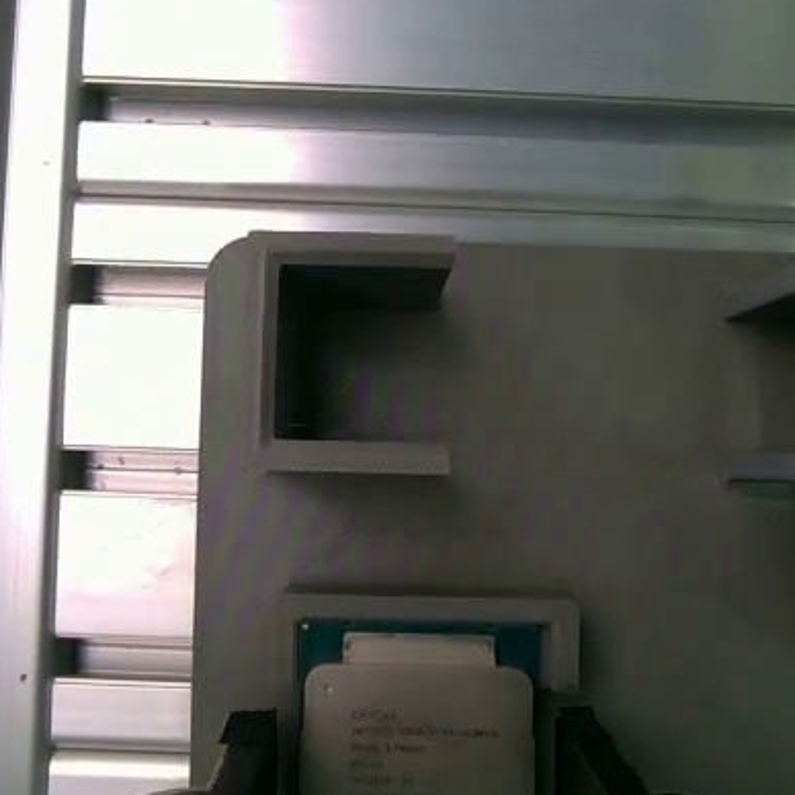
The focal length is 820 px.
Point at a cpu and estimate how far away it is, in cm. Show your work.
Location: (416, 761)
Endpoints: (301, 746), (536, 752)
Span in pixels = √((536 − 301)² + (752 − 746)²) = 235 px
True span ≈ 4.3 cm
Distance from the camera = focal length × true span ÷ span in pixels = 820 × 4.3 ÷ 235 = 15.0 cm
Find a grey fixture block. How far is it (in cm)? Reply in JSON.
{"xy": [638, 435], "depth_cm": 16.8}
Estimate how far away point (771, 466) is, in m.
0.149
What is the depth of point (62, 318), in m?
0.176
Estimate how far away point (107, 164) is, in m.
0.177
